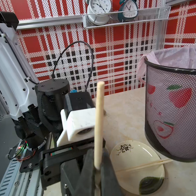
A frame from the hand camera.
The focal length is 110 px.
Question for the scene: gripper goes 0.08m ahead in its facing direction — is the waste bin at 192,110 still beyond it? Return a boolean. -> True
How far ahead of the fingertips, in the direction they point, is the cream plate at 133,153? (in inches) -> Approximately 7.5in
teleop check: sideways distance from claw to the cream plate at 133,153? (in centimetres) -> Right by 12.5cm
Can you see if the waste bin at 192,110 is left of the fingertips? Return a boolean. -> False
